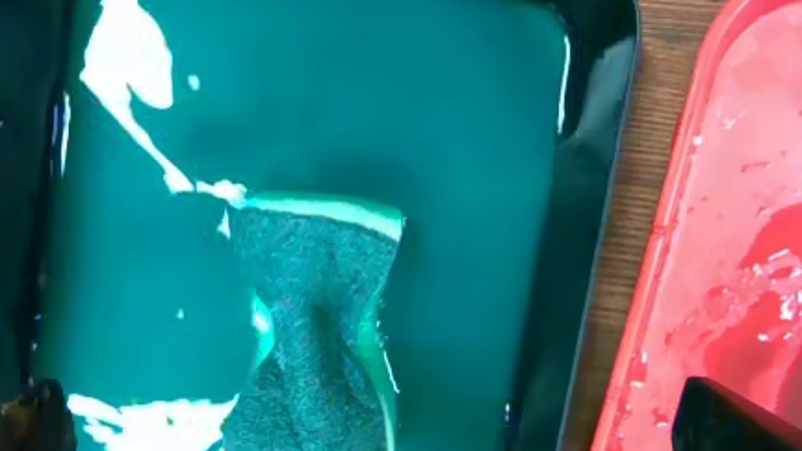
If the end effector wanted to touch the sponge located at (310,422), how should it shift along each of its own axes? left 2.0cm, down 7.5cm, forward 6.9cm
